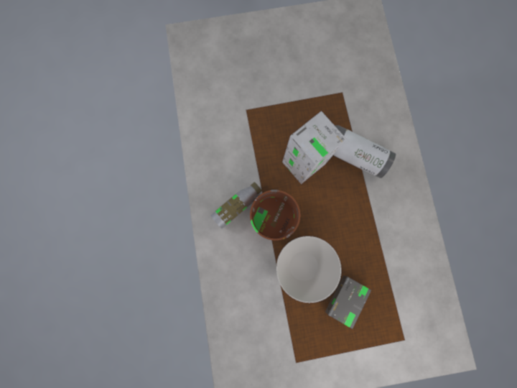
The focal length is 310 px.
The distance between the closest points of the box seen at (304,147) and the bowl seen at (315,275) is 0.132 m.
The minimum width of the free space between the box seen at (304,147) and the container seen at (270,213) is 0.052 m.
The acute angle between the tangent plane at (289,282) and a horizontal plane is 59°.
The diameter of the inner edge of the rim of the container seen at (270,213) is 0.108 m.
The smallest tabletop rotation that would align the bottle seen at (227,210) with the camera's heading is 49°.
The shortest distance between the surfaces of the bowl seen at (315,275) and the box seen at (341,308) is 0.033 m.
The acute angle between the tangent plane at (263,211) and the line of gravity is 90°.
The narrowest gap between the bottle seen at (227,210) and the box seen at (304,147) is 0.090 m.
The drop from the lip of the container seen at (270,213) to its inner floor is 0.062 m.
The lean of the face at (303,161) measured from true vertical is 0°.
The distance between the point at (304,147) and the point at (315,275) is 0.325 m.
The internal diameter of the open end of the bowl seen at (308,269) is 0.138 m.
